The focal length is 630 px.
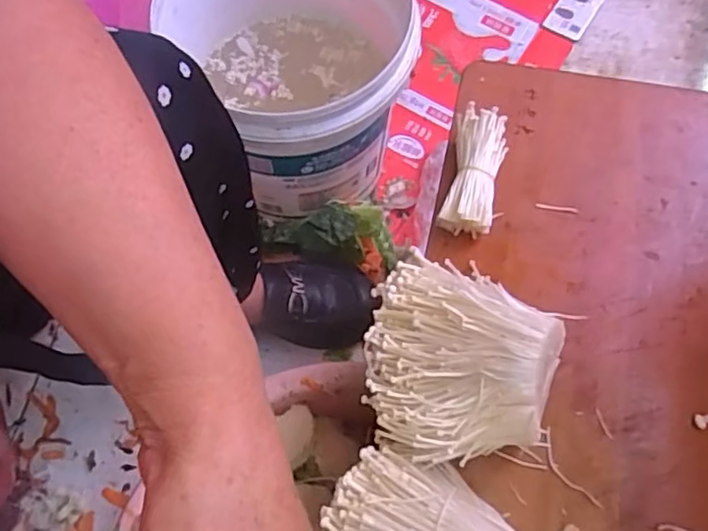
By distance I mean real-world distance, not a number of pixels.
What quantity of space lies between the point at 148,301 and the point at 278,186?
0.49 meters

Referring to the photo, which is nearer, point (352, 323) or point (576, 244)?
point (576, 244)

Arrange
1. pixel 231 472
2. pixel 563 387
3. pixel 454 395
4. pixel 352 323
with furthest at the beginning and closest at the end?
pixel 352 323, pixel 563 387, pixel 454 395, pixel 231 472

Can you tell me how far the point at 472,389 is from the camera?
15.71 inches

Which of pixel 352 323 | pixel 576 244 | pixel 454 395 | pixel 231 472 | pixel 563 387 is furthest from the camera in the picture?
pixel 352 323

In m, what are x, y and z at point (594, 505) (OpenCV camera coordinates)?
(0.158, 0.159, 0.429)

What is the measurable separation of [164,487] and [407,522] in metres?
0.21

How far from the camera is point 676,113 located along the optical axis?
0.55 metres

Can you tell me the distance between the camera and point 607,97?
0.56m

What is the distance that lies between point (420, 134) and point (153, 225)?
67.6cm

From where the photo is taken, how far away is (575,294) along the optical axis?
0.49 metres

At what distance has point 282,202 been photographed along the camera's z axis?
0.74 m

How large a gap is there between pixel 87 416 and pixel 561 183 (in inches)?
22.17

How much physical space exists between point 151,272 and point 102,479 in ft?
1.86

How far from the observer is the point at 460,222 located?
0.49m

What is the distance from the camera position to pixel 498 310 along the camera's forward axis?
0.41 meters

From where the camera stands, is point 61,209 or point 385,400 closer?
point 61,209

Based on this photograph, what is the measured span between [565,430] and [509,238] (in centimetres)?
15.2

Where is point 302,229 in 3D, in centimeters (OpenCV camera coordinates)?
(-6.3, -4.3, 74.9)

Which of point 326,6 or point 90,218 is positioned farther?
point 326,6

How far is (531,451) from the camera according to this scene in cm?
44.1

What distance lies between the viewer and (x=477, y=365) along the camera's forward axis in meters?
0.40

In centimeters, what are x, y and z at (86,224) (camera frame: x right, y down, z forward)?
(-9.7, -1.5, 22.3)
